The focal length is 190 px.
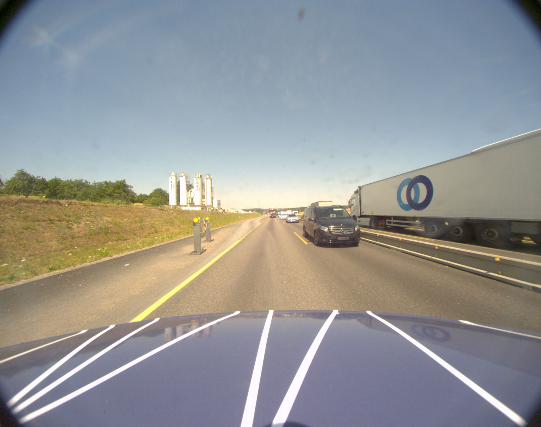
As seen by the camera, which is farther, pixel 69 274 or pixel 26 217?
pixel 26 217

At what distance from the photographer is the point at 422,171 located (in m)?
10.4

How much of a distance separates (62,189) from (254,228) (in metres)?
83.6

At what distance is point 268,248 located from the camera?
365 inches

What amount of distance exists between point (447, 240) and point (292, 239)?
7.67 metres

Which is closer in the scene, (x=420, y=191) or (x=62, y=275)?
(x=62, y=275)

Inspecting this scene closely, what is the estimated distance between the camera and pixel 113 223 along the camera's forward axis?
14.2m

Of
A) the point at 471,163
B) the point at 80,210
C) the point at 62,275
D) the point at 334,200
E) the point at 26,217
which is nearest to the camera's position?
the point at 62,275

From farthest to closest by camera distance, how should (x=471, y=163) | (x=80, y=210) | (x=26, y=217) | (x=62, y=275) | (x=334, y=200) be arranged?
(x=334, y=200) → (x=80, y=210) → (x=26, y=217) → (x=471, y=163) → (x=62, y=275)

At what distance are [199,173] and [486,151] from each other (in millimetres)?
83724

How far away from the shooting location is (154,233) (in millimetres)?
16603

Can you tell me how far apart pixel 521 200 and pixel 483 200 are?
3.67ft

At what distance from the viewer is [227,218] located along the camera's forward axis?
153 ft

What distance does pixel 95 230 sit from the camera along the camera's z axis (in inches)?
479

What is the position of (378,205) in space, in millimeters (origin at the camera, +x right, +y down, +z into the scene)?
(8380, -775, 14880)

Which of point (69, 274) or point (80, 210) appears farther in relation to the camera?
point (80, 210)

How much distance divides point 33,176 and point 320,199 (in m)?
89.7

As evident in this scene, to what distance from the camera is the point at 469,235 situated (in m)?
8.03

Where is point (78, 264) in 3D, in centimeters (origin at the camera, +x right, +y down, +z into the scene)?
(-797, 199, 783)

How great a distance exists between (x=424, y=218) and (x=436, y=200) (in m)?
1.23

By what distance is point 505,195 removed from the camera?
667 cm

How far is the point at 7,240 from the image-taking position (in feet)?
26.9

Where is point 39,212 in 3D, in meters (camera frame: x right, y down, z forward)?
(-13.10, -0.15, 10.74)
